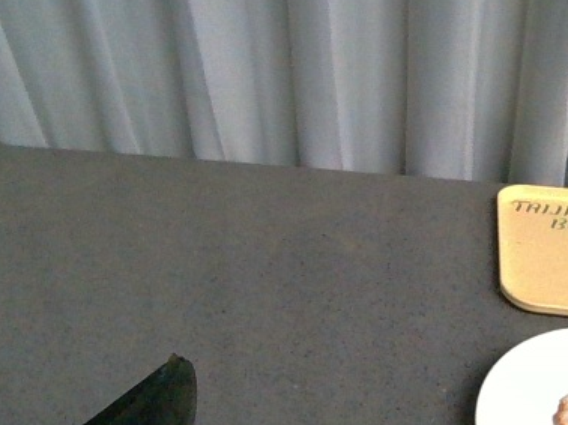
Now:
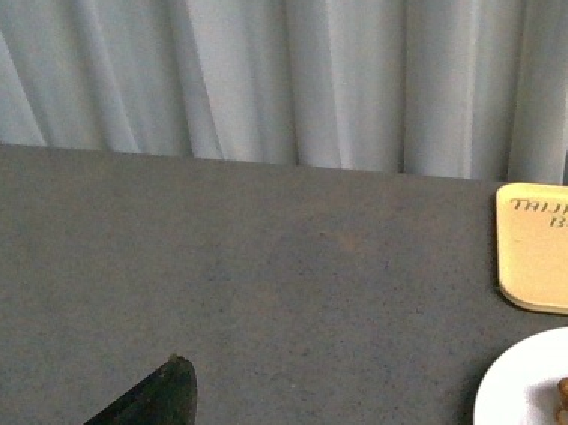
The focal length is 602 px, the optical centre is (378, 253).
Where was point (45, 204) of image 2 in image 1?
[48, 205]
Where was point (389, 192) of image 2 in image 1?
[391, 194]
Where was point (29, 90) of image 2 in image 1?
[31, 91]
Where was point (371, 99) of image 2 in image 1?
[373, 101]
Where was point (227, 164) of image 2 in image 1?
[229, 165]
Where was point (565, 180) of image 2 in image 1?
[566, 182]
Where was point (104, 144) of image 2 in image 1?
[106, 145]
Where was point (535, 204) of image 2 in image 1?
[536, 206]
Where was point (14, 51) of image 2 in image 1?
[16, 52]
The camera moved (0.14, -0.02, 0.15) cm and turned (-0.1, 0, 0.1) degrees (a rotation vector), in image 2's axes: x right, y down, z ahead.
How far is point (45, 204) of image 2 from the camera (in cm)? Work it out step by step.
Same point in image 1: (48, 205)
Lens distortion: small
Without the rotation = (48, 205) rotated by (0.1, 0, -0.1) degrees = (48, 205)
Shift in x = 48 − 45 = 3 px, too small to triangulate
Estimated depth ≈ 66.2 cm
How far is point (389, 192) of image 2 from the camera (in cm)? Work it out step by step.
Same point in image 1: (391, 194)
Lens distortion: small
Without the rotation = (391, 194) rotated by (0.1, 0, -0.1) degrees = (391, 193)
Shift in x = 391 − 389 = 2 px, too small to triangulate
Estimated depth ≈ 69.7 cm
